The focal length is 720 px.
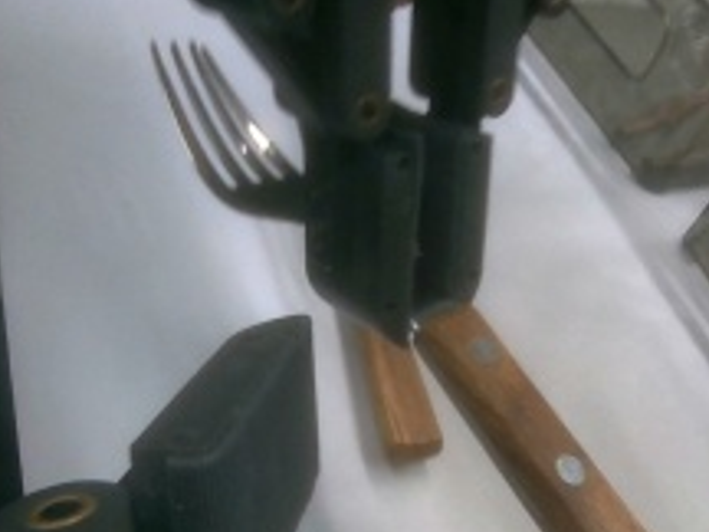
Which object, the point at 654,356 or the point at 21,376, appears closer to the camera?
the point at 21,376

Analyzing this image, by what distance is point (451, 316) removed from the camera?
0.141 m

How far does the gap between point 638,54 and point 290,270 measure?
0.181 metres

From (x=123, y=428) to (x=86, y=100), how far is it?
127 mm

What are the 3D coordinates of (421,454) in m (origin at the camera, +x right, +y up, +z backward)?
(0.018, -0.051, -0.189)

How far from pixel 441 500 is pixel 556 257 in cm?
11.3

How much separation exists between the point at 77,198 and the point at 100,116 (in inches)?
1.54

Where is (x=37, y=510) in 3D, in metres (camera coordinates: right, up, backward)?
(-0.028, -0.022, -0.067)

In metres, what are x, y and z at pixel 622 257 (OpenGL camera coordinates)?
(0.106, 0.003, -0.272)

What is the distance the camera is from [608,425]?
0.711 feet

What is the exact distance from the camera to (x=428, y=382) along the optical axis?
213 millimetres

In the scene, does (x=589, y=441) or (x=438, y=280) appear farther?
(x=589, y=441)

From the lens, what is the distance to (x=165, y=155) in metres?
0.253

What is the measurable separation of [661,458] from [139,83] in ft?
0.730

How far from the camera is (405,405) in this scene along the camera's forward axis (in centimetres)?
19.3

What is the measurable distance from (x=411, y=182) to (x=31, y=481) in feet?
0.383

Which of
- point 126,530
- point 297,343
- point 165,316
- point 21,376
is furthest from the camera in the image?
point 165,316

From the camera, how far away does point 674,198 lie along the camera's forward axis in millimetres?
307

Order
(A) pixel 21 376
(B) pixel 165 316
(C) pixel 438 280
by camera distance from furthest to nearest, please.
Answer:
(B) pixel 165 316 → (A) pixel 21 376 → (C) pixel 438 280

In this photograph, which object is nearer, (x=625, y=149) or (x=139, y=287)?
(x=139, y=287)

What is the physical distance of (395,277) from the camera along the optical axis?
130 mm

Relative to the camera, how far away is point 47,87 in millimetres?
262

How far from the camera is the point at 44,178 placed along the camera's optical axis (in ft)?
0.771
